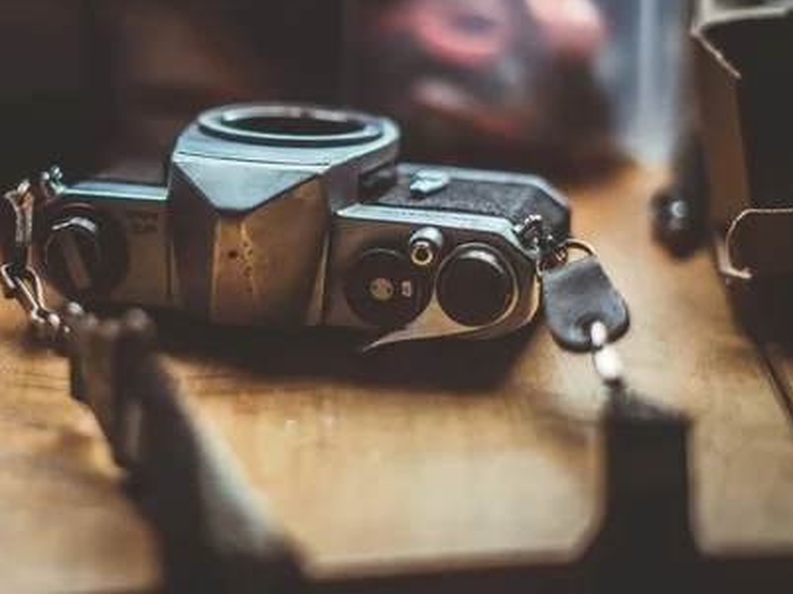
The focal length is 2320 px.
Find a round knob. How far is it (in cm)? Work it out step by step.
Location: (385, 289)
Edge pixels: (348, 271), (425, 306)
Span in the image = √((425 - 348)² + (306 - 271)²) = 85 px
Physical span ≈ 2.2 cm
Distance from the camera = focal length × physical span / span in the image = 2320 × 2.2 / 85 = 60.0 cm
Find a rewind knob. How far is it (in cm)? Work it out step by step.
Location: (75, 255)
Edge pixels: (72, 216), (79, 293)
Span in the image = √((79 - 72)² + (293 - 216)²) = 77 px
Physical span ≈ 2.0 cm
Distance from the camera = focal length × physical span / span in the image = 2320 × 2.0 / 77 = 60.3 cm
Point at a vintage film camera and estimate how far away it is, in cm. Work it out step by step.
Location: (302, 231)
Edge pixels: (38, 216), (563, 235)
Span in the image = √((563 - 38)² + (235 - 216)²) = 525 px
Physical span ≈ 13.6 cm
Distance from the camera = focal length × physical span / span in the image = 2320 × 13.6 / 525 = 60.1 cm
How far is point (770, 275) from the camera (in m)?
0.625
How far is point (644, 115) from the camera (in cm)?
79.6
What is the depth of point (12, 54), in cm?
79.3
